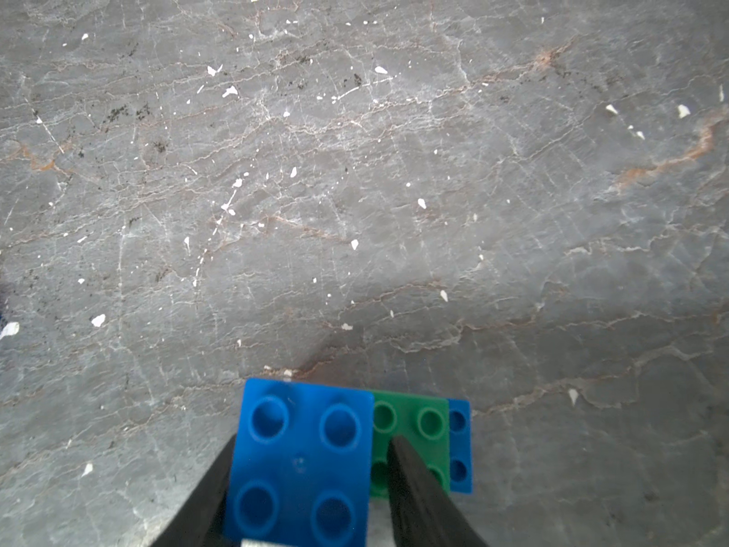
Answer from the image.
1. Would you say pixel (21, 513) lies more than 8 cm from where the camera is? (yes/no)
Yes.
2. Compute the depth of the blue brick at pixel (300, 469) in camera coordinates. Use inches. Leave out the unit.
2.6
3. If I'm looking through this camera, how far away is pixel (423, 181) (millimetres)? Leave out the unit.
206
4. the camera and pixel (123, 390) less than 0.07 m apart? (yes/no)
No.
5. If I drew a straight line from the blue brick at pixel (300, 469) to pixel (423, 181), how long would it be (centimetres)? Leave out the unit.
17.8
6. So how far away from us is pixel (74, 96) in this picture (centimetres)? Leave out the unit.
19.7
